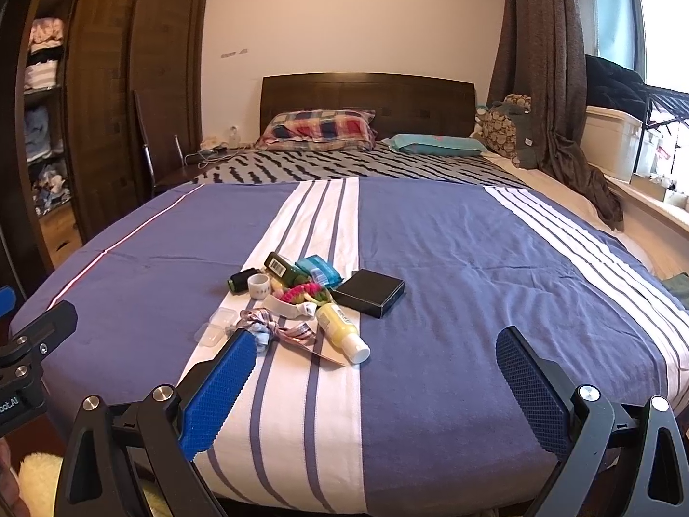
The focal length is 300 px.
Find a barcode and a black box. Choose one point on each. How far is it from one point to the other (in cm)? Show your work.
Barcode: pixel (275, 264), depth ≈ 41.9 cm
Black box: pixel (371, 292), depth ≈ 38.7 cm
Offset in the image plane ≈ 14.4 cm
Depth offset = 41.9 - 38.7 = 3.2 cm
Straight-line distance = √(offset in the image plane² + depth offset²) = √(14.4² + 3.2²) = 14.8 cm
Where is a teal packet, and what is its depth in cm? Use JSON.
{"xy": [319, 270], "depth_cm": 43.6}
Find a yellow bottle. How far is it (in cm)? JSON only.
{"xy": [342, 329], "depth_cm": 31.0}
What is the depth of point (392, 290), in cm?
39.2
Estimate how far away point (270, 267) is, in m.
0.42
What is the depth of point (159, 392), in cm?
6.0
